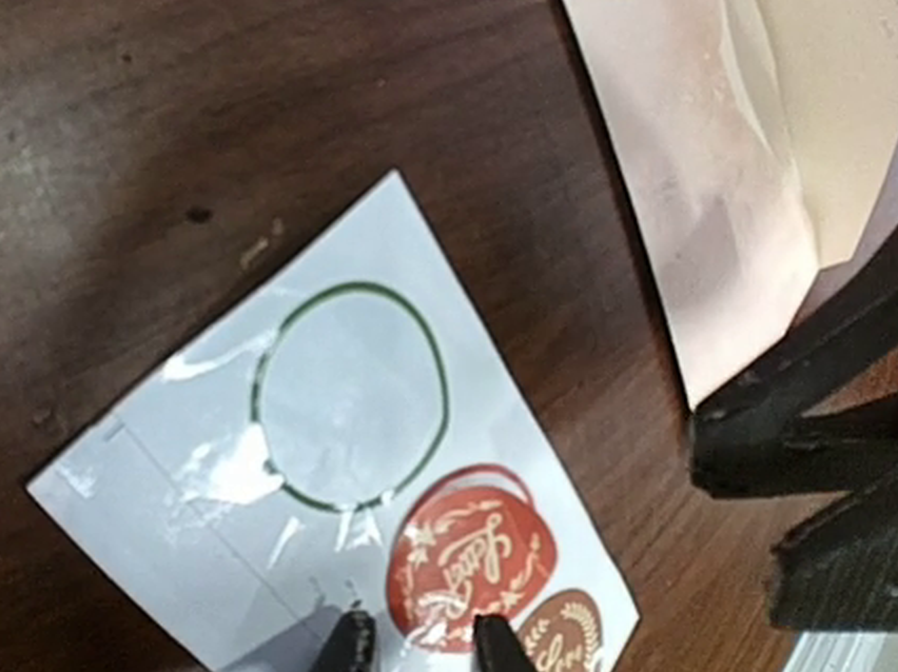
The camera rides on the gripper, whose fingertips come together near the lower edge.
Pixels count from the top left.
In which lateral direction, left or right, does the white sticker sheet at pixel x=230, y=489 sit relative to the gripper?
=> left
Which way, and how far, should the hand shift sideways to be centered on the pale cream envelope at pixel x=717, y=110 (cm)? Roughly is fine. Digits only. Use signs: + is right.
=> 8
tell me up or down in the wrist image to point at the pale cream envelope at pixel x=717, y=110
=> up
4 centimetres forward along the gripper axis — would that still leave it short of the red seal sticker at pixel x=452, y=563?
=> no
